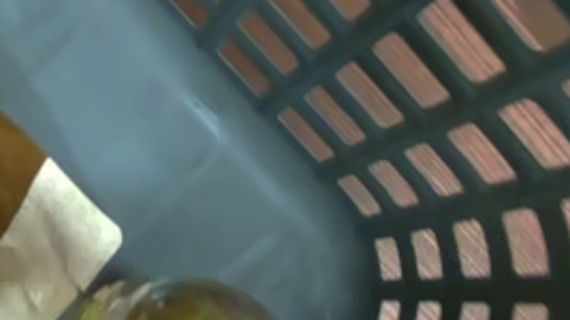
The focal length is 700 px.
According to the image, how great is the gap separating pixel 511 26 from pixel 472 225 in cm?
7.7

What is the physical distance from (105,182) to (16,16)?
2.85 inches

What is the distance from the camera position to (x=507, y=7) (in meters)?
0.17

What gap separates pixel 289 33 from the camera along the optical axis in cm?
23.7

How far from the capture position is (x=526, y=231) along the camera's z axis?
0.706ft

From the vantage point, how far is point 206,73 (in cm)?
28.0

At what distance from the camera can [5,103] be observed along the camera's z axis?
25.8cm

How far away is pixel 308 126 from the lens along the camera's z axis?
0.27 meters

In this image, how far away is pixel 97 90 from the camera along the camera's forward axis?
0.890 ft

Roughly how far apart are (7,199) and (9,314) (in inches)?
1.63

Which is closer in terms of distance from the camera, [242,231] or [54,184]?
[54,184]

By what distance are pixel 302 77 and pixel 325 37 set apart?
2.6 cm

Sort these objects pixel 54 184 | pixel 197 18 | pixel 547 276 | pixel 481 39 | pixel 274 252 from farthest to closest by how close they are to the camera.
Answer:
pixel 274 252
pixel 197 18
pixel 54 184
pixel 547 276
pixel 481 39

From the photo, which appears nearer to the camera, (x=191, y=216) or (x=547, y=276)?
(x=547, y=276)

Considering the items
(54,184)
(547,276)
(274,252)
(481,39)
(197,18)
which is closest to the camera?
(481,39)

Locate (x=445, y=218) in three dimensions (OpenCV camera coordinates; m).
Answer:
(0.054, 0.020, 0.243)

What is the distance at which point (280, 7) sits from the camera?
0.754 ft

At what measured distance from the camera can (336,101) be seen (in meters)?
0.24

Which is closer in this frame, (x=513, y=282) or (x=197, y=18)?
(x=513, y=282)

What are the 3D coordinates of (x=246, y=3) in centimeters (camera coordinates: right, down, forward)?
(-1.4, -5.3, 23.9)

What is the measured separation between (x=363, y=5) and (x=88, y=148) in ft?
0.40

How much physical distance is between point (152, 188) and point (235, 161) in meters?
0.04

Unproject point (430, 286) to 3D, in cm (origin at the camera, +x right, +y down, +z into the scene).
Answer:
(5.2, 4.6, 25.4)
